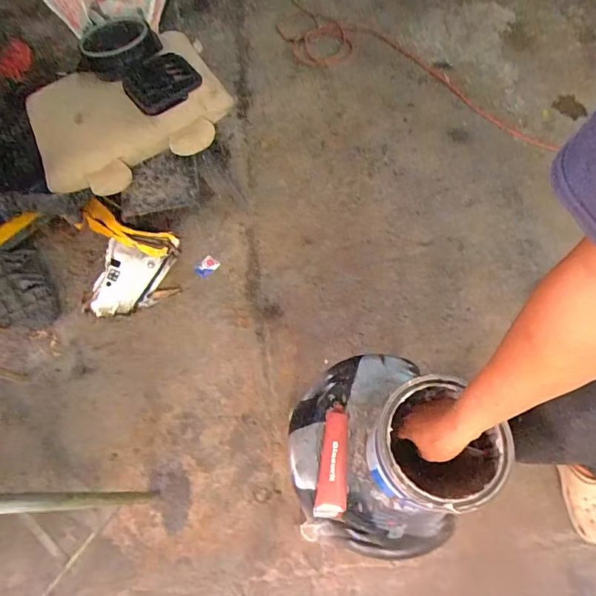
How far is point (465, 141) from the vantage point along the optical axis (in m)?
1.564

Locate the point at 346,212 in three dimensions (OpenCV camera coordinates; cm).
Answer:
(16.4, -28.8, 143.8)

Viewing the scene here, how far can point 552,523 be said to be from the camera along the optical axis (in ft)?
3.446

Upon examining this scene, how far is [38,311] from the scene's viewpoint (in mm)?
1319

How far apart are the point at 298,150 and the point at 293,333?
2.111 feet

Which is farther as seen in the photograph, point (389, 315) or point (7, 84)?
point (7, 84)

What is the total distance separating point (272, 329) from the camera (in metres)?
1.283

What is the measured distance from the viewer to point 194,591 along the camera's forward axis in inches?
40.51

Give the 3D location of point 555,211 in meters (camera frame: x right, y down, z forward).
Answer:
(0.850, -0.285, 1.410)

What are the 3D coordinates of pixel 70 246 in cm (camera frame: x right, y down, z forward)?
(-75.8, -17.2, 142.4)

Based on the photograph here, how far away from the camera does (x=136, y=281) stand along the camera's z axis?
133.2 centimetres

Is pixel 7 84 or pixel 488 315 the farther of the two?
pixel 7 84

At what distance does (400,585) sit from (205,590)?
46.8 centimetres

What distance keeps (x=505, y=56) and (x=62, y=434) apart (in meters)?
2.066

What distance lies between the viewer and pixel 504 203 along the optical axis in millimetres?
1446

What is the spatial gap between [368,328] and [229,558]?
703mm

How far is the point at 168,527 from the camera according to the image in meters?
1.080

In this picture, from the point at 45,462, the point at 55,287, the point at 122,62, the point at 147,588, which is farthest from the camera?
the point at 55,287

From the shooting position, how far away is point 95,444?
1170 millimetres

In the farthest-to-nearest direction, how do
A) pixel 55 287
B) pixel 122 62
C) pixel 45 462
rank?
pixel 55 287 > pixel 45 462 > pixel 122 62

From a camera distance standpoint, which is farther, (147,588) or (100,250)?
(100,250)

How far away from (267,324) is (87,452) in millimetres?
603

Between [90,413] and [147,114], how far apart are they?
82.0 cm
